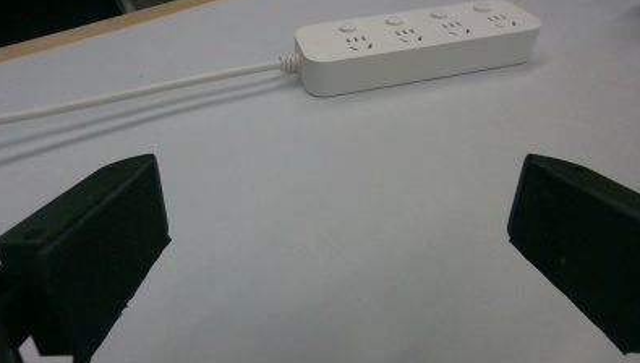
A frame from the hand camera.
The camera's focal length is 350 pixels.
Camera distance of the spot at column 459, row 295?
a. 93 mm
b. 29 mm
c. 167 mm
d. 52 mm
c
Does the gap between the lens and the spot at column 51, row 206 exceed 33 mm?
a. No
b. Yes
b
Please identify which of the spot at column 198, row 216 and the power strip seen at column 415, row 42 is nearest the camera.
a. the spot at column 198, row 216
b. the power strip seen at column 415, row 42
a
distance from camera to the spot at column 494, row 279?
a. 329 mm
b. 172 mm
b
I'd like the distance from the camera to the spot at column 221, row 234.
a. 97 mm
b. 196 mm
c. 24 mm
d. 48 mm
b
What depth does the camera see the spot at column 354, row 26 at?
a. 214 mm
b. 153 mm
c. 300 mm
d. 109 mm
c
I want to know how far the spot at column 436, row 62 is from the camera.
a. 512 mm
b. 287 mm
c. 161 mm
b
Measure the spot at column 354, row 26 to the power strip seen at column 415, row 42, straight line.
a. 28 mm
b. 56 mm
b
